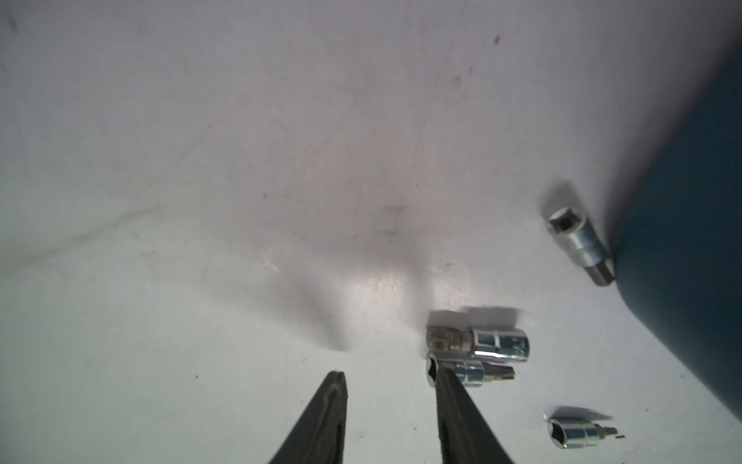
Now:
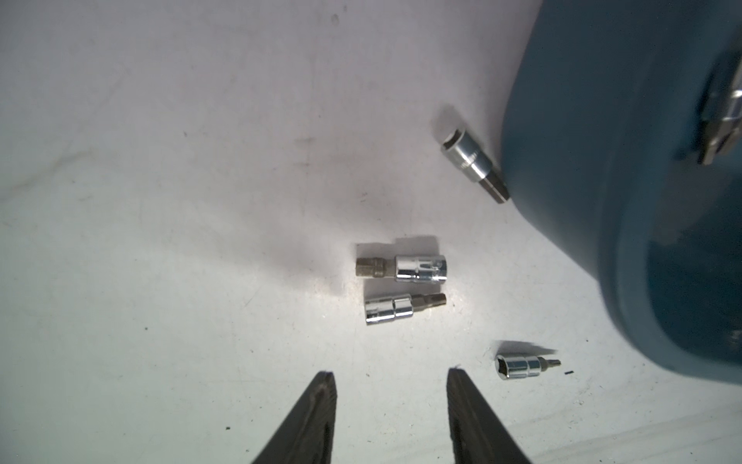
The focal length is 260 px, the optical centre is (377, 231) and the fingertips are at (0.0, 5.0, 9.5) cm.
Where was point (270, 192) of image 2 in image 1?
[347, 258]
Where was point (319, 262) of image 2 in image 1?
[386, 326]
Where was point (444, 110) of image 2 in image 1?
[558, 185]
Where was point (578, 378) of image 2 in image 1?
[628, 442]
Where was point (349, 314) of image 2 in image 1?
[408, 375]
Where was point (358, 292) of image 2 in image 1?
[422, 356]
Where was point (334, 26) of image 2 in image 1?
[454, 89]
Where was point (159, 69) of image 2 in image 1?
[245, 128]
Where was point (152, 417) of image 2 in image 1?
[193, 452]
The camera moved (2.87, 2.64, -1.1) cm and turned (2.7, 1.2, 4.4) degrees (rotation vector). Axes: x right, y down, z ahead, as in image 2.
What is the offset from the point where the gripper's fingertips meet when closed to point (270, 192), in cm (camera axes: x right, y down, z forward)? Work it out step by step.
Same point in image 1: (347, 258)
Lens distortion: small
Corrected for the turn = (347, 258) rotated by (-2.7, -1.2, -4.4) degrees = (344, 273)
Shift in y = 273 − 192 = 81 px
Pixels from centre = 273 − 231 = 42 px
Depth = (focal length × move down − pixels from centre × move ahead) ÷ shift = (260 × 2.64 − 42 × (-1.1)) ÷ 81 = (686.4 − (-46.2)) ÷ 81 = 732.6 ÷ 81 = 9.0 cm
Right of the camera ≈ -3.7 cm
Down from the camera ≈ -1.2 cm
Offset = (right, down, depth) − fingertips = (-3.7, -1.2, 9.0) − (0.0, 5.0, 9.5) = (-3.7, -6.2, -0.5) cm
Between the fingers? no
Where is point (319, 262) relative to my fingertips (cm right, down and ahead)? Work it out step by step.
Same point in image 1: (386, 326)
Lens distortion: small
Corrected for the turn = (386, 326) rotated by (-2.7, -1.2, -4.4) degrees = (389, 339)
Shift in y = 339 − 262 = 77 px
Pixels from centre = 339 − 231 = 108 px
Depth = (focal length × move down − pixels from centre × move ahead) ÷ shift = (260 × 2.64 − 108 × (-1.1)) ÷ 77 = (686.4 − (-118.8)) ÷ 77 = 805.2 ÷ 77 = 10.5 cm
Right of the camera = (x − centre x) × depth ÷ focal length = (319 − 377) × 10.5 ÷ 260 = -2.3 cm
Down from the camera = (y − centre y) × depth ÷ focal length = (262 − 231) × 10.5 ÷ 260 = 1.3 cm
Offset = (right, down, depth) − fingertips = (-2.3, 1.3, 10.5) − (0.0, 5.0, 9.5) = (-2.3, -3.7, 1.0) cm
Between the fingers? no
